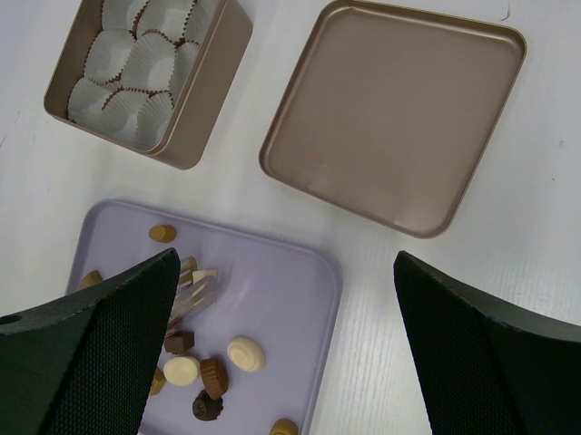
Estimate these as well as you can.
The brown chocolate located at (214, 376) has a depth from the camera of 12.6 inches.
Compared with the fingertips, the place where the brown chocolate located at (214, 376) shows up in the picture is lower.
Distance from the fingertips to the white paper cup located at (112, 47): 15.9 inches.
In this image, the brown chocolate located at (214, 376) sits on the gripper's left.
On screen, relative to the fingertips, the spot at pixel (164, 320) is lower.
